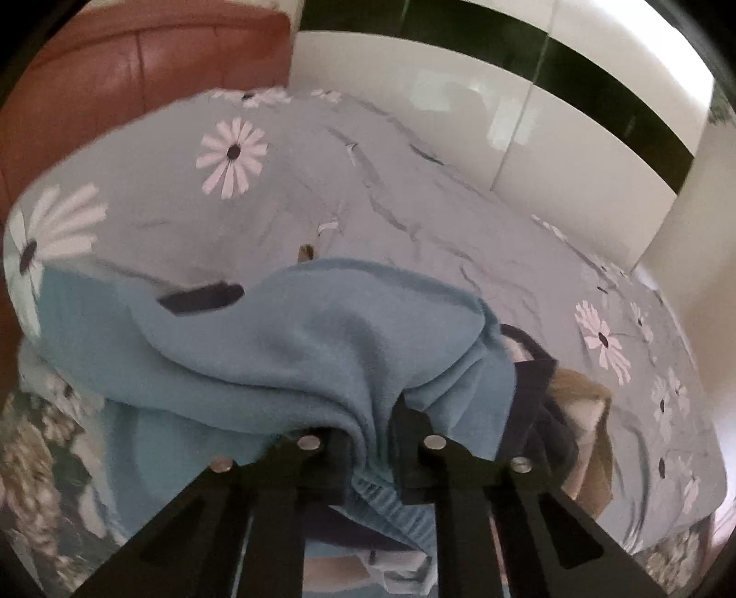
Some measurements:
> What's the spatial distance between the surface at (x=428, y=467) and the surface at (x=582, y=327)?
64.8 cm
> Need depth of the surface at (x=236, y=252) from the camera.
36.1 cm
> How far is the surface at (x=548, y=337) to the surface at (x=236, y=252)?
55.1 cm
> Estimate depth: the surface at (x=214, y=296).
27.0 cm
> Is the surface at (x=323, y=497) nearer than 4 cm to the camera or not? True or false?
false
